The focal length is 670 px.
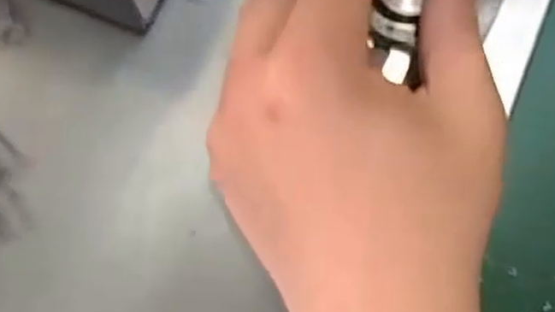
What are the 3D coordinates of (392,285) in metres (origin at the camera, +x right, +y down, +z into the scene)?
(0.034, 0.038, 0.197)

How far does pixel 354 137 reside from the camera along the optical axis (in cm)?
18.3

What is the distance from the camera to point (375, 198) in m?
0.192

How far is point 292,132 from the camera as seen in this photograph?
186mm

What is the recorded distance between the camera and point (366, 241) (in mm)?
196

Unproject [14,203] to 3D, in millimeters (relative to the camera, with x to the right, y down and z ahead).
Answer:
(-101, 18, 256)

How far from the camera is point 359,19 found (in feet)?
0.628

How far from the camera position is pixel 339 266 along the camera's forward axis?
0.660 feet

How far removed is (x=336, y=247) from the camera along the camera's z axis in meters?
0.201

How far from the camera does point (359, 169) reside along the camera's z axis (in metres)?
0.189

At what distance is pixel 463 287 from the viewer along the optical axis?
197mm
